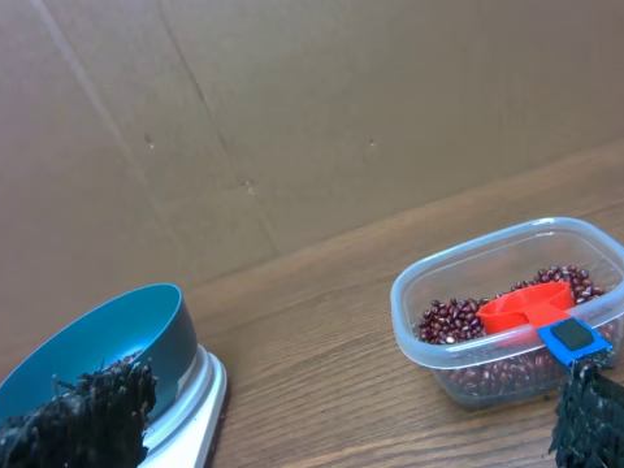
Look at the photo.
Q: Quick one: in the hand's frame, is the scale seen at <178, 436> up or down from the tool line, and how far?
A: Down by 22.1 cm.
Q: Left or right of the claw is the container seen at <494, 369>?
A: Right.
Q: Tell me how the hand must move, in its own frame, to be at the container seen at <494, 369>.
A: Right by 8.2 cm, down by 11.1 cm, forward by 12.7 cm.
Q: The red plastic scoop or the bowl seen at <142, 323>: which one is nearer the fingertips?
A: The red plastic scoop.
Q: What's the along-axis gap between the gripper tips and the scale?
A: Around 16.8 cm.
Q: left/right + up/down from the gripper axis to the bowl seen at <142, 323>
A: Left by 23.0 cm, down by 19.8 cm.
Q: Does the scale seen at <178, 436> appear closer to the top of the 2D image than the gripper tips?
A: No.
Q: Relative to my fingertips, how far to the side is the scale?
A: Left by 14.8 cm.
